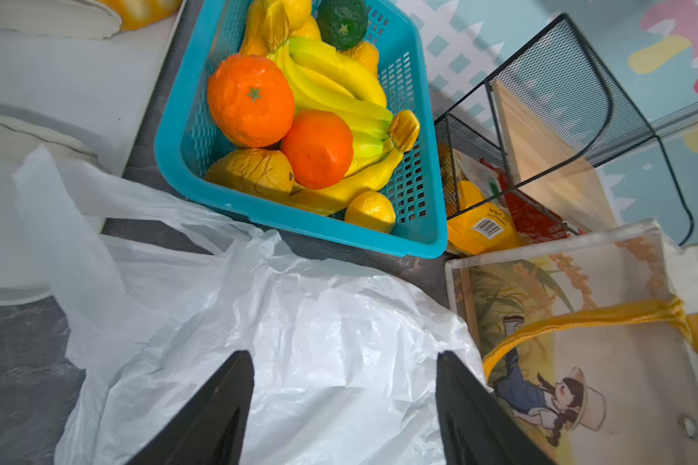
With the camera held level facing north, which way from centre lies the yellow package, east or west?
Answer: East
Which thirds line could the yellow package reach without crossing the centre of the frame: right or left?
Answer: Right
